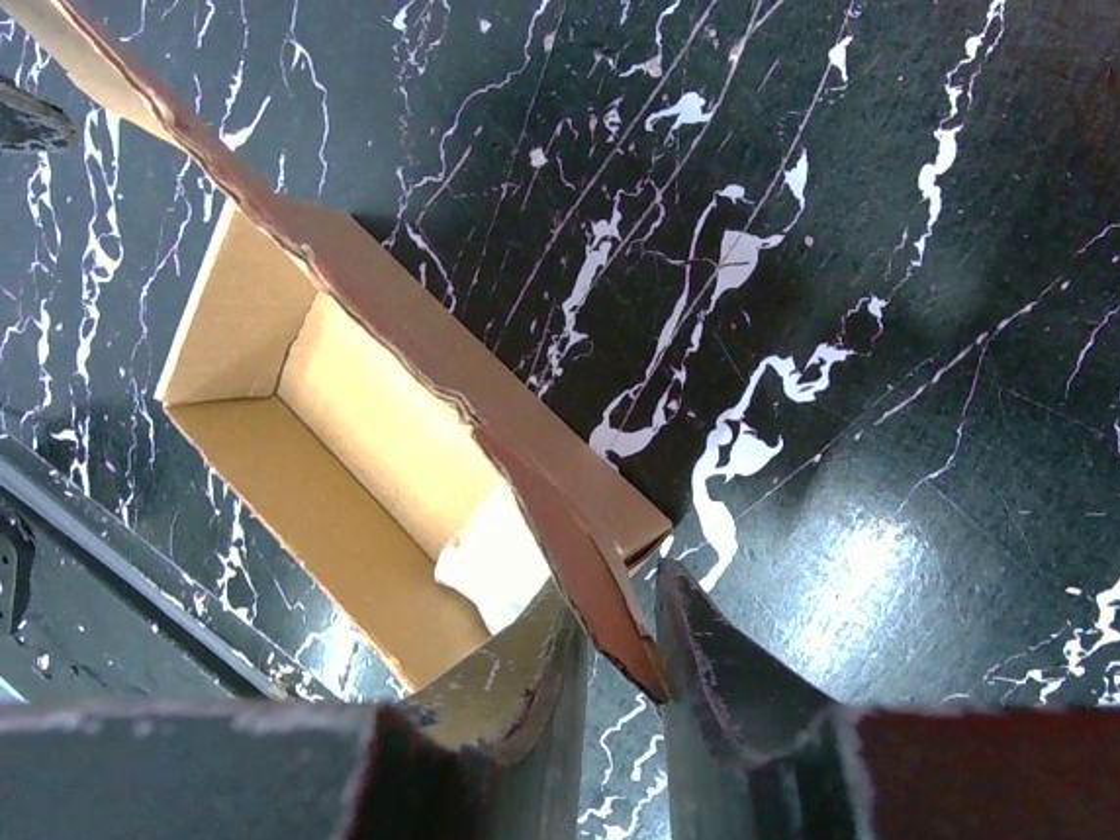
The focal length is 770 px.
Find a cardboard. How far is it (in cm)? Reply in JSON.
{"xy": [337, 396], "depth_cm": 31.9}
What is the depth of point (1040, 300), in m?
0.208
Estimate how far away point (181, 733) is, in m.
0.033
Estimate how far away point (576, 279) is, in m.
0.265
